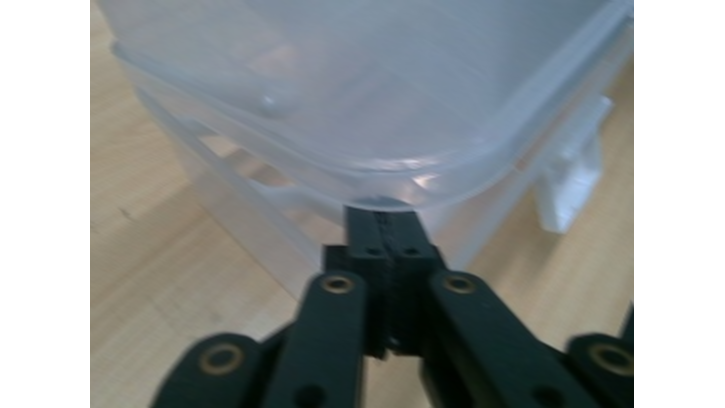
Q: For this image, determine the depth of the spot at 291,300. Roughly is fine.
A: 23 cm
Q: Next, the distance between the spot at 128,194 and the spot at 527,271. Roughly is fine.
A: 29 cm
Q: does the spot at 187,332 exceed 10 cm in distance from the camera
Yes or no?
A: Yes
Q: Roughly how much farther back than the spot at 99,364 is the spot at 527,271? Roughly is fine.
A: 7 cm
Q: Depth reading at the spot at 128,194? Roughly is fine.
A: 25 cm
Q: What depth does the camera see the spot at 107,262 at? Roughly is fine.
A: 23 cm
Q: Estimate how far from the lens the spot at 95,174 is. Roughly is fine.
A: 26 cm
